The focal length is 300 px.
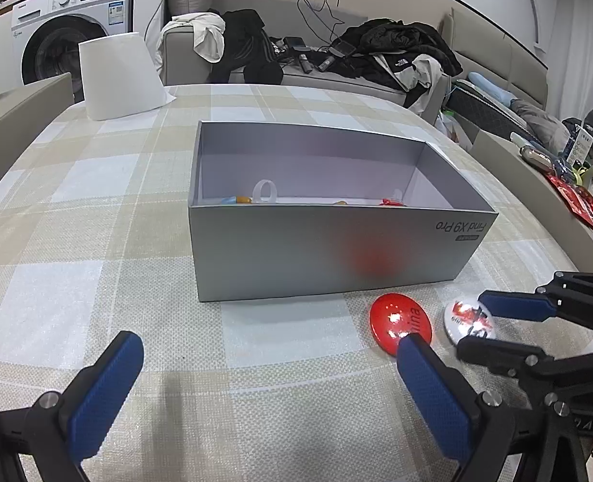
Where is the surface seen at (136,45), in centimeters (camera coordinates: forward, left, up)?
(29.8, 21.0, 27.4)

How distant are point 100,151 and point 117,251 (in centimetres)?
16.5

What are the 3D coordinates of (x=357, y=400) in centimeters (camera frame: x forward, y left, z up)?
(12.6, -3.1, -7.6)

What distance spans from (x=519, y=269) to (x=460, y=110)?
2.034m

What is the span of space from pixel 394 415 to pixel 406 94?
4.841ft

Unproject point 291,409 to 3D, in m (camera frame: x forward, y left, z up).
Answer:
(0.118, 0.001, -0.075)

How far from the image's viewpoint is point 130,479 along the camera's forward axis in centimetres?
7.7

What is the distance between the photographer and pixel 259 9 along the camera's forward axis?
126.5 centimetres

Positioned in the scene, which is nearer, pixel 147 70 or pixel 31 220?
pixel 31 220

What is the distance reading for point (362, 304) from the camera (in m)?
0.170

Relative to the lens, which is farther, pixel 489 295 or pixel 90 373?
pixel 489 295

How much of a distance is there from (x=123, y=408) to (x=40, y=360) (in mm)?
56

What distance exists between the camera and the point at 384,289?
0.182m

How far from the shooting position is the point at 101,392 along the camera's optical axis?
6.5 centimetres

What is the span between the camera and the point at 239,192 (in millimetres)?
215

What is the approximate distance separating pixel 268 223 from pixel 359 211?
4.1 cm

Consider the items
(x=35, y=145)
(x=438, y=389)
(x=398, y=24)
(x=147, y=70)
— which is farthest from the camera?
(x=398, y=24)

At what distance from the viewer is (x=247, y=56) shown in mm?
1037

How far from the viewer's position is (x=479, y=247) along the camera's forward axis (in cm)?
24.1

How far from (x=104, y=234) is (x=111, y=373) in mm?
132

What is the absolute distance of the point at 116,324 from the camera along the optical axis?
0.423ft

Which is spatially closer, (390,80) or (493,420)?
(493,420)

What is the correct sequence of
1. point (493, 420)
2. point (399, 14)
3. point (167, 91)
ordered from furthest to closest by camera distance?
point (399, 14)
point (167, 91)
point (493, 420)
